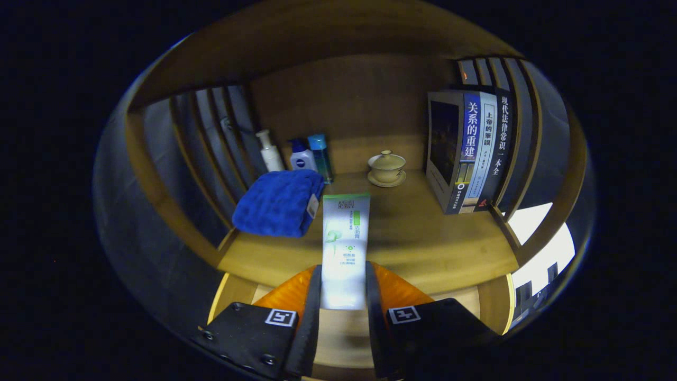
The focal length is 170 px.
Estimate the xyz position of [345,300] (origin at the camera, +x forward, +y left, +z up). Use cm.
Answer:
(10.5, -0.2, -8.6)

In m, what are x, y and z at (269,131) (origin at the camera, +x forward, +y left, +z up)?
(0.449, 0.217, 0.225)

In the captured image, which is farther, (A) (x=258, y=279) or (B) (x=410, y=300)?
(A) (x=258, y=279)

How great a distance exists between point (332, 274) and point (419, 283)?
6.56 inches

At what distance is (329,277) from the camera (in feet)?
0.386

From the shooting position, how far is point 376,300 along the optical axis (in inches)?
3.09

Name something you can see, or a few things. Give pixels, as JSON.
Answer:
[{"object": "folded blue towel", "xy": [277, 202]}, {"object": "saucer", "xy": [384, 184]}, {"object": "white pump bottle", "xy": [269, 152]}, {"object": "wooden countertop", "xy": [423, 238]}]

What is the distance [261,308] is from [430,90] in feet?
1.670

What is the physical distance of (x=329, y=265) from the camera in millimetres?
124

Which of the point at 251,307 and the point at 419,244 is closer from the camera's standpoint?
the point at 251,307

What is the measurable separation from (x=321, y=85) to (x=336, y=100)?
0.062m

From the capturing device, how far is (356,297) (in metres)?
0.106

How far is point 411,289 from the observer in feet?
0.285

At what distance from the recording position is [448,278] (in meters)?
0.201

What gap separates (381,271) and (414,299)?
46 millimetres

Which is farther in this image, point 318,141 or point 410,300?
point 318,141

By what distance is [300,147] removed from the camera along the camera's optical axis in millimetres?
423

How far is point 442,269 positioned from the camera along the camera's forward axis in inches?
8.54
